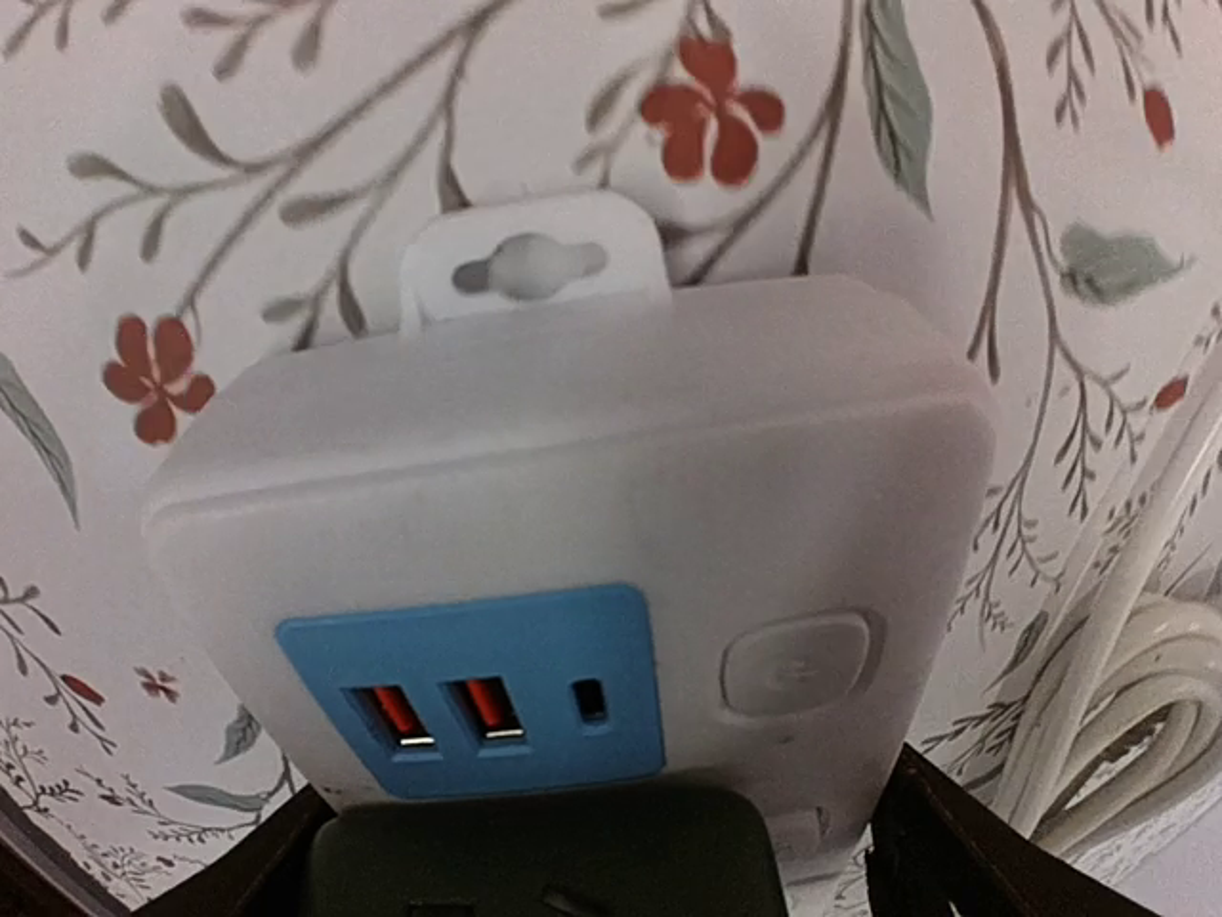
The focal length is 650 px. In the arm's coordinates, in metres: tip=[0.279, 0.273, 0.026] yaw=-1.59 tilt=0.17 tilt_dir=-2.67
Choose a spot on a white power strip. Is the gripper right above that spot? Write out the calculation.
White power strip: at (548, 545)
Where the gripper would land: (611, 699)
Gap right in the picture ≈ -0.006 m
Gap up in the picture ≈ 0.062 m
Picture right, in the arm's axes = (cos(yaw), sin(yaw)) = (cos(-1.59), sin(-1.59)) = (-0.019, -1.000)
Picture up, in the arm's axes = (-sin(yaw), cos(yaw)) = (1.000, -0.019)
Move = gap right · picture right + gap up · picture up = -0.006 · (-0.019, -1.000) + 0.062 · (1.000, -0.019) = (0.062, 0.005) m
Goal = tip + move = (0.279, 0.273) + (0.062, 0.005) = (0.341, 0.278) m
Distance to move = √(0.062² + 0.005²) = 0.062 m
Lined up (within 0.02 m)? 0.062 ≥ 0.02, so no
